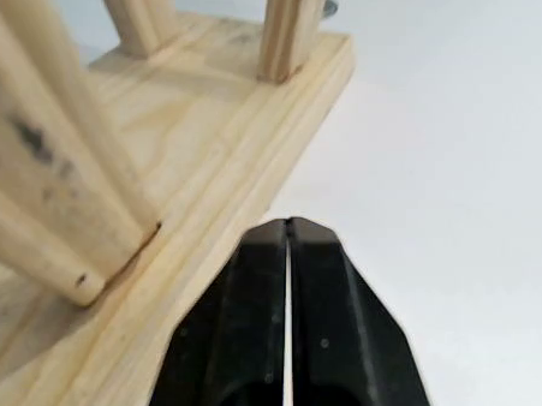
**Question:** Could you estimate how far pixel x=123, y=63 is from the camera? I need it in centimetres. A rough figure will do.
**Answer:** approx. 24cm

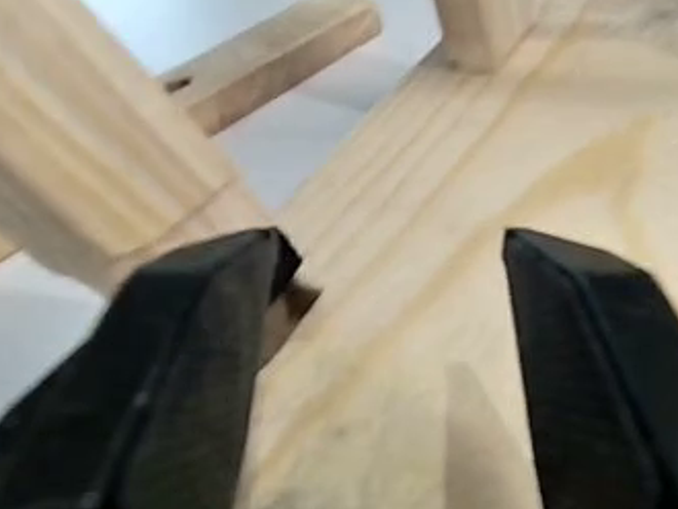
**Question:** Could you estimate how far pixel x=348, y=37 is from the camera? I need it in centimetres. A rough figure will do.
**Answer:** approx. 29cm

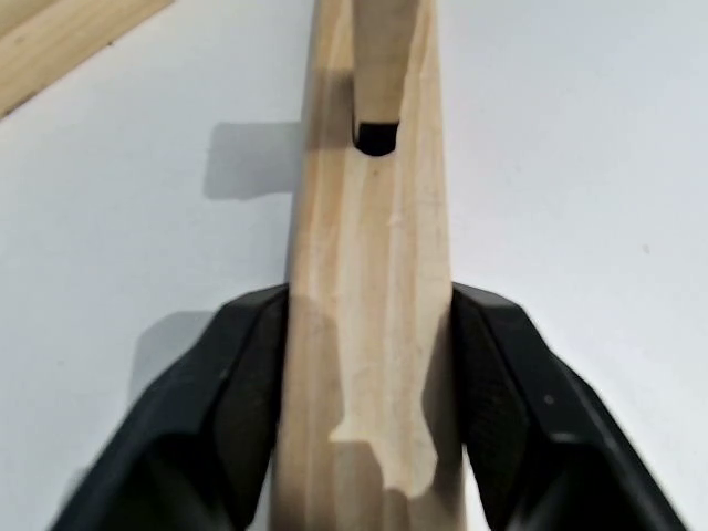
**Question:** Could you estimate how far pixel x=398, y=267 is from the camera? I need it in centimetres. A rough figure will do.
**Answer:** approx. 9cm

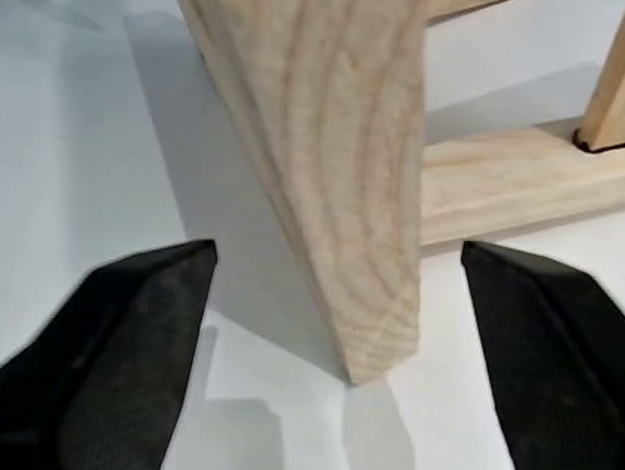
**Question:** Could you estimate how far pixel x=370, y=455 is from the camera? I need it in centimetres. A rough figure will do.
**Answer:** approx. 13cm

